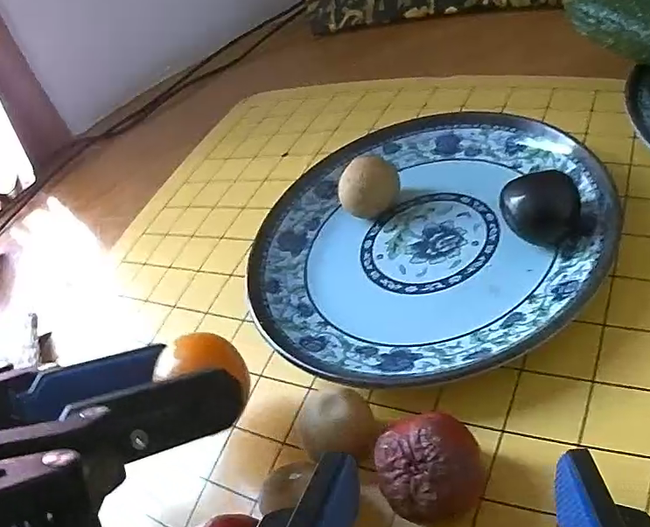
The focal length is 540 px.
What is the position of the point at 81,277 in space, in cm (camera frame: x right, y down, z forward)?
(-15.7, 0.5, 32.1)

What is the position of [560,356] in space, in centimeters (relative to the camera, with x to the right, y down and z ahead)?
(7.5, 2.9, 15.8)

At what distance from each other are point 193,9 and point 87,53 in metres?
0.12

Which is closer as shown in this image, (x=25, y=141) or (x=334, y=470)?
(x=334, y=470)

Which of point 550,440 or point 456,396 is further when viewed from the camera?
point 456,396

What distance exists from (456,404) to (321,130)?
20.4 centimetres

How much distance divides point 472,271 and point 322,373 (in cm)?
6.7

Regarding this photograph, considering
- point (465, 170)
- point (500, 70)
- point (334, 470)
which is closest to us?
point (334, 470)

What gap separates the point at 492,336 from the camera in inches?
6.52

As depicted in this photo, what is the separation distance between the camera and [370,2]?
0.42 m

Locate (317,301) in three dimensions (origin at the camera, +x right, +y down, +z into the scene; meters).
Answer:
(-0.003, 0.014, 0.210)

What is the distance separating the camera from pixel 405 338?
182 mm

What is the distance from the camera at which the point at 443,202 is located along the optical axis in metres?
0.22

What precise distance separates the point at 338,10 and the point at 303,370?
1.186 ft

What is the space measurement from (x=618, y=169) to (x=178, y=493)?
0.729 feet

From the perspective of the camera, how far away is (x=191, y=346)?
0.17m

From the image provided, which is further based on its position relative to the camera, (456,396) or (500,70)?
(500,70)

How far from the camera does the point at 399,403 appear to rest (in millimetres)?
170

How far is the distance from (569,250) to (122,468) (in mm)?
160

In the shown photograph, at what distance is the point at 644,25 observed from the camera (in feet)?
0.66

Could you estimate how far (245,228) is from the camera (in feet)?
0.90

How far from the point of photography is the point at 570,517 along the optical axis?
0.09 metres

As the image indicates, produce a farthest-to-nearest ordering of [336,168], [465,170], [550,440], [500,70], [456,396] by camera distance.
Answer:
1. [500,70]
2. [336,168]
3. [465,170]
4. [456,396]
5. [550,440]
